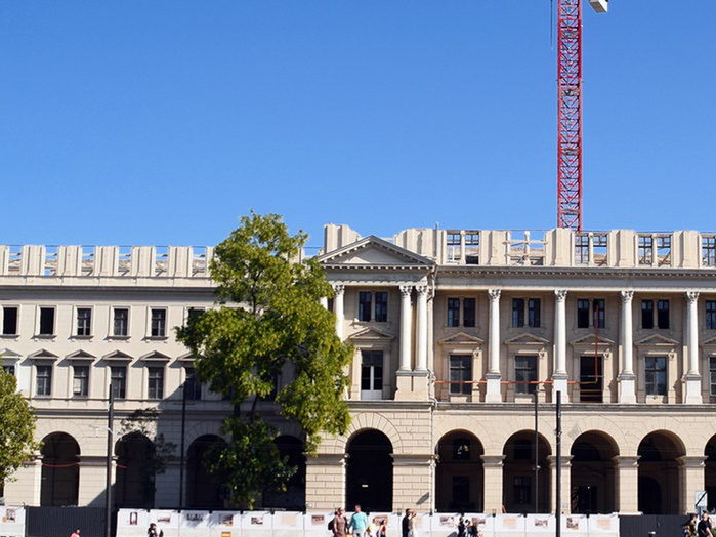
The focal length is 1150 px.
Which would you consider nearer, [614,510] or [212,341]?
[212,341]

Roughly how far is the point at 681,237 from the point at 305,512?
28685mm

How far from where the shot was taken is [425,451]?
6536 cm

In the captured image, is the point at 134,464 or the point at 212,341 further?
the point at 134,464

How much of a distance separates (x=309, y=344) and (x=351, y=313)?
10115 mm

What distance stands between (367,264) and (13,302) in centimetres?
2174

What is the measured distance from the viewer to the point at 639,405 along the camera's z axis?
66.5 m

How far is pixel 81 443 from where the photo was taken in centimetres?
7088

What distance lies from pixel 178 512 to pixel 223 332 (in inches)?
352

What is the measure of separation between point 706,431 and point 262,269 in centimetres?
2765

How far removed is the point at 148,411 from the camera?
69253mm

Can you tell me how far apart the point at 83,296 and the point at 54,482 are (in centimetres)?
1141

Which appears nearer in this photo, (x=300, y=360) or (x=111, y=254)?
(x=300, y=360)

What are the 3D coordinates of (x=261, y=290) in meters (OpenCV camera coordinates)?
(-4.88, 1.19, 61.03)

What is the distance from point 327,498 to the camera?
65411 millimetres

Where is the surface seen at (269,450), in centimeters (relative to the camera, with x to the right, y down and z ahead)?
(-440, 927, 5928)

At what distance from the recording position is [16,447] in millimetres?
64232

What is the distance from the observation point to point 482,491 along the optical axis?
70129 millimetres

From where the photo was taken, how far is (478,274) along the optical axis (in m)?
69.4

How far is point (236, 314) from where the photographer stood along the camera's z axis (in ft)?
194

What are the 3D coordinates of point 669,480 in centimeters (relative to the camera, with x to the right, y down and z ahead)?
(1998, 1365, 7145)
